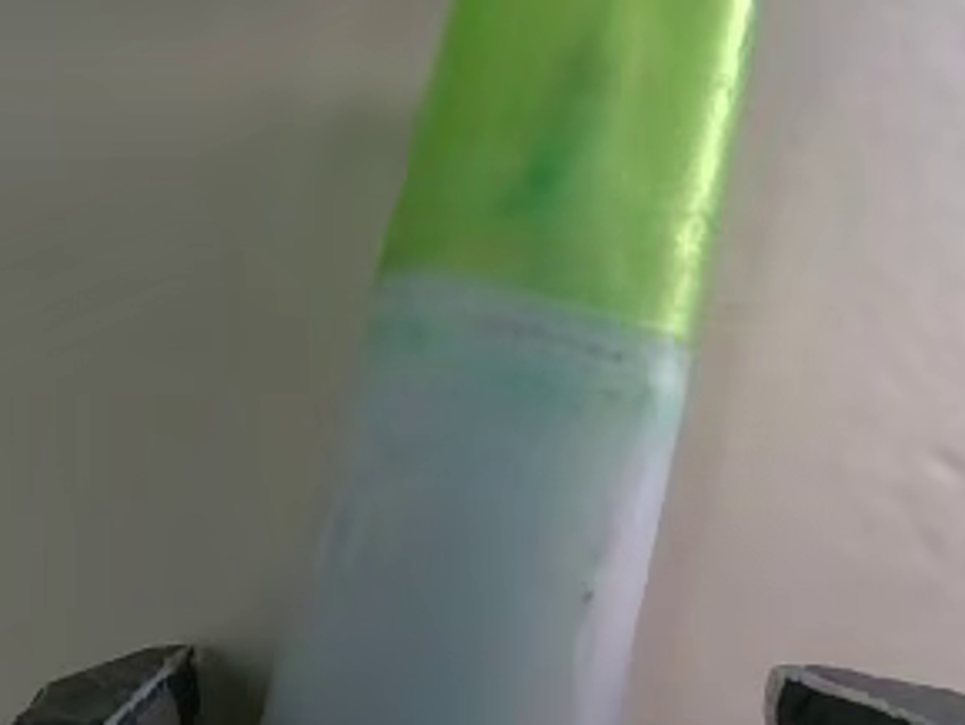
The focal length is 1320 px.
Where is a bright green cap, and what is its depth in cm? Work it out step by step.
Location: (582, 105)
Edge pixels: (432, 83), (725, 152)
Span in pixels = sqrt((725 - 432)^2 + (152 - 83)^2) = 301 px
Physical span: about 2.2 cm
Depth = focal length * physical span / span in pixels = 1320 * 2.2 / 301 = 9.6 cm
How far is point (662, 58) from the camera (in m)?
0.10
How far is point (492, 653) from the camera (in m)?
0.09
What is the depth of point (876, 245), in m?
0.12
